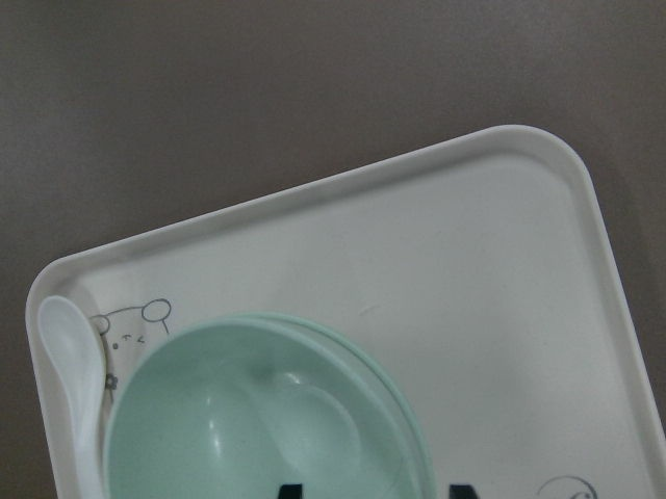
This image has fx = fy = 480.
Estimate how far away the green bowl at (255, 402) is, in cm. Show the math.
Physical span ≈ 12.5 cm
Edge pixels: (114, 406), (407, 406)
Span in pixels = 407 − 114 = 293 px
Distance from the camera = focal length × physical span / span in pixels = 480 × 12.5 / 293 = 20.5 cm
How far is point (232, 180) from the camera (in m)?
0.259
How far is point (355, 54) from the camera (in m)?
0.243
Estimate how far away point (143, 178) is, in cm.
27.4
